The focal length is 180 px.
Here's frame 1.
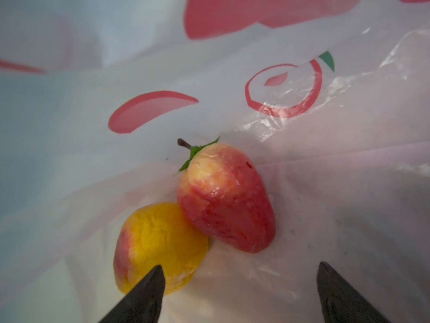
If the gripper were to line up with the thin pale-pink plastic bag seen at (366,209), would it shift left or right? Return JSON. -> {"result": "right"}
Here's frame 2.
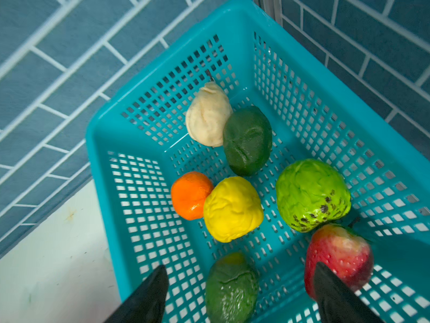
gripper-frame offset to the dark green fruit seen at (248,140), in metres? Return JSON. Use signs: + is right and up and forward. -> {"right_m": 0.016, "up_m": 0.017, "forward_m": 0.148}
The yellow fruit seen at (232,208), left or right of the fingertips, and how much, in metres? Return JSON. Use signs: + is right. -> {"right_m": -0.003}
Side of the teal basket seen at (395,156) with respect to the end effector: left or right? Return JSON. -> {"result": "right"}
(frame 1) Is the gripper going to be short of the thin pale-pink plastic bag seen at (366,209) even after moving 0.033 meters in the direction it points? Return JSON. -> {"result": false}
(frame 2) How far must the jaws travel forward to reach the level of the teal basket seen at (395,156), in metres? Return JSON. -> {"result_m": 0.061}
